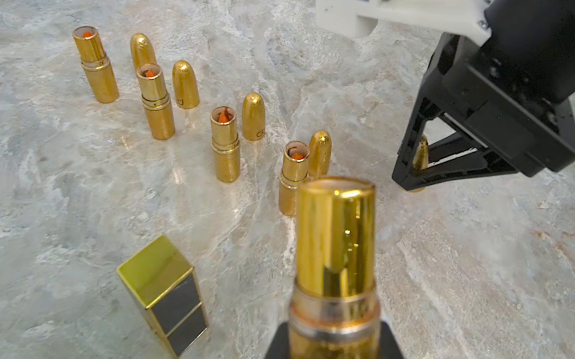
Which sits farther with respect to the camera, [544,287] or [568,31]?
[544,287]

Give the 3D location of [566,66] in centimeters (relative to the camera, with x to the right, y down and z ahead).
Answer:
(12.0, -4.5, 13.9)

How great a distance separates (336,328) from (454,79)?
0.12 metres

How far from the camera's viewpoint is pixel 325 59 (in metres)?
0.38

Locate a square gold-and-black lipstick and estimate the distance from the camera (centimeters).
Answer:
(164, 296), 16.5 centimeters

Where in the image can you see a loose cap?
(253, 116)

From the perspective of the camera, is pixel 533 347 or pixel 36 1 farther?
pixel 36 1

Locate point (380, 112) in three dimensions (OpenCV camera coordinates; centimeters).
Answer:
(9.1, -6.1, 34.0)

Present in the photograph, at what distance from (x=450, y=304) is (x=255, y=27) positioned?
32.3 centimetres

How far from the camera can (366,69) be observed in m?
0.38

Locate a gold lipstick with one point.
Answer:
(333, 249)

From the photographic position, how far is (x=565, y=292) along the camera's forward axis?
248 mm

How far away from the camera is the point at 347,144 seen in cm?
31.5

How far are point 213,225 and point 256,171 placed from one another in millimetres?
52

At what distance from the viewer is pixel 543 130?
140 millimetres

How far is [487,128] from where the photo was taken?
0.509 feet

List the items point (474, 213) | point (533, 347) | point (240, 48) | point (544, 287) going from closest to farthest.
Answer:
point (533, 347) < point (544, 287) < point (474, 213) < point (240, 48)

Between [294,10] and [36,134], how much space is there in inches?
11.20

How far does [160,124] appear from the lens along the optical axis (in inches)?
11.68

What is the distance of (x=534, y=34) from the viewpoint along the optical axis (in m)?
0.14
